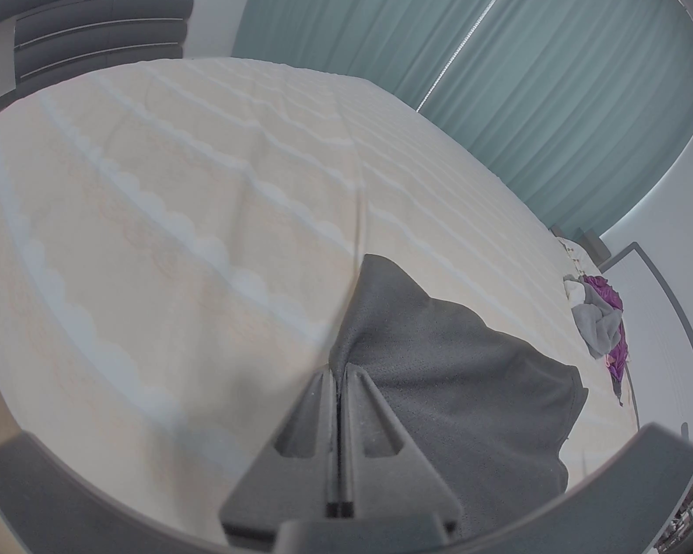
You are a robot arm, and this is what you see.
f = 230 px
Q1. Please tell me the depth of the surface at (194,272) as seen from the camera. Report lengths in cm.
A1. I'd estimate 10.5 centimetres.

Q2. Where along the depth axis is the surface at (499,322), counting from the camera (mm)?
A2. That's 230 millimetres.

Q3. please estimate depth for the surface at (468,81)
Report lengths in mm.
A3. 958 millimetres or so.

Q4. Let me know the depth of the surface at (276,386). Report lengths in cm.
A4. Roughly 10.1 centimetres.

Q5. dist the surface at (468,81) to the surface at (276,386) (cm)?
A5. Close to 166.0 centimetres.

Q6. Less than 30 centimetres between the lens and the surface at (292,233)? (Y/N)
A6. Y

